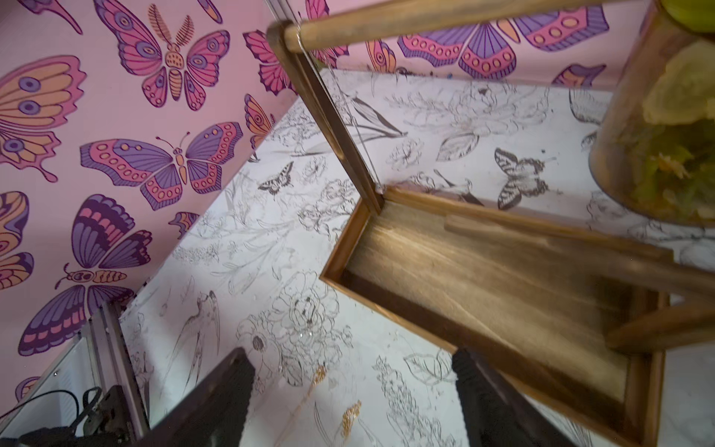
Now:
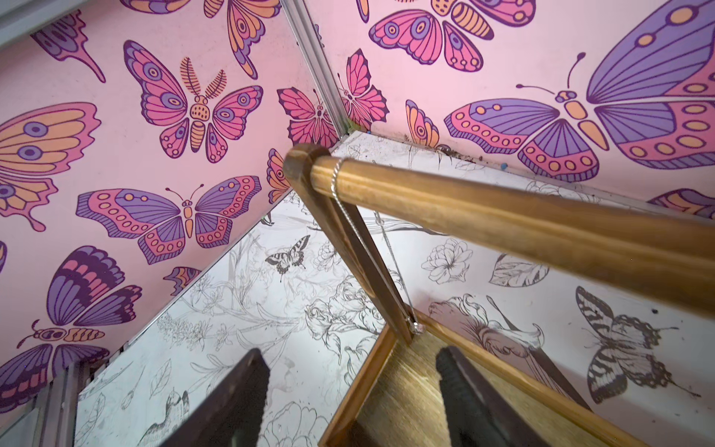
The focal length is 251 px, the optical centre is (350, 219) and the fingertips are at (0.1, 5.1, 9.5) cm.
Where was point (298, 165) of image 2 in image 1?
[275, 32]
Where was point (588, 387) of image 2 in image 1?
[498, 206]
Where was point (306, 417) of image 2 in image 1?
[309, 277]
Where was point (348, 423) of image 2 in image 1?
[339, 268]
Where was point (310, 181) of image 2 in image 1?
[284, 42]
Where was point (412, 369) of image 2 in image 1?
[382, 227]
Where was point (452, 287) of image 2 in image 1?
[409, 170]
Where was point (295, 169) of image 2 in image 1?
[272, 37]
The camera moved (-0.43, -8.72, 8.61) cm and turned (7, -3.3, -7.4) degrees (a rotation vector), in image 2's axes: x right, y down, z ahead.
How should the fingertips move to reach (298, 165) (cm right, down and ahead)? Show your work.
Match in image 1: (275, 32)
Lens distortion: small, but non-square pixels can throw off triangulation
Estimated depth ≈ 11.6 cm
Right of the camera ≈ -2.4 cm
Down from the camera ≈ -2.3 cm
From the fingertips = (right, down, depth) - fingertips = (-2.4, -2.3, 11.6) - (0.1, 5.1, 9.5) = (-2.5, -7.4, 2.1) cm
Between the fingers? no
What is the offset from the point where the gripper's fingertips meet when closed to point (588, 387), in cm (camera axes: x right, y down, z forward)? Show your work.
Match in image 1: (498, 206)
Lens distortion: small, but non-square pixels can throw off triangulation
Estimated depth ≈ 21.6 cm
Right of the camera ≈ 20.5 cm
Down from the camera ≈ 13.5 cm
From the fingertips = (right, down, depth) - fingertips = (20.5, 13.5, 21.6) - (0.1, 5.1, 9.5) = (20.4, 8.4, 12.1) cm
Between the fingers? no
